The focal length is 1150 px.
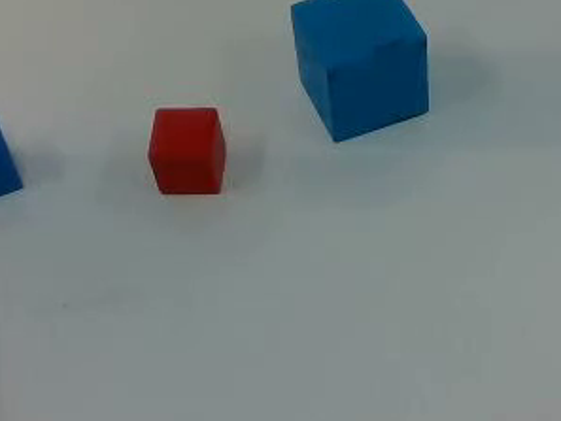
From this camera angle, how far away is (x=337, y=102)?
52.7 cm

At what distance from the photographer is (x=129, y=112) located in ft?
1.889

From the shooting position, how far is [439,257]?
49.3cm

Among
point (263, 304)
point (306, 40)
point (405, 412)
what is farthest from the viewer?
point (306, 40)

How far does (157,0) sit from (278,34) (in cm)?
7.6

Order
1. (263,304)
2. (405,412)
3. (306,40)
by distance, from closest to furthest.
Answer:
(405,412) → (263,304) → (306,40)

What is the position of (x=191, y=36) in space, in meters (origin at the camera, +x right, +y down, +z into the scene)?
(-0.047, -0.091, 0.610)

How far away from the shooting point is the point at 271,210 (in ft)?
1.712

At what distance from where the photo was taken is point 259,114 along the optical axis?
1.854 feet

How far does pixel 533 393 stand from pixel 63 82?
294 millimetres

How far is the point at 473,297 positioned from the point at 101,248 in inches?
6.56

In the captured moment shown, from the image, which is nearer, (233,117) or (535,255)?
(535,255)

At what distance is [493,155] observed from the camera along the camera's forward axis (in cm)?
53.0

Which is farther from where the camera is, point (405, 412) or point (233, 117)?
point (233, 117)

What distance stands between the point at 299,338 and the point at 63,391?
98mm

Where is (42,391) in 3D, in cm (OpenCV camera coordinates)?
(-9.6, 7.3, 46.9)

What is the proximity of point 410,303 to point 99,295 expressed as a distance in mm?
134

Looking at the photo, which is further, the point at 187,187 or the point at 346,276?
the point at 187,187

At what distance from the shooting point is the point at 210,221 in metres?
0.522

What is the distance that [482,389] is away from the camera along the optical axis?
44.6cm

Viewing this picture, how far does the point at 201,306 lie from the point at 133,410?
0.056 meters

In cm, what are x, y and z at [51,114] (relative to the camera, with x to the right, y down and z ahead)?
(-11.4, -4.8, 58.1)

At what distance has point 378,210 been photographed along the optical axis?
0.515 meters
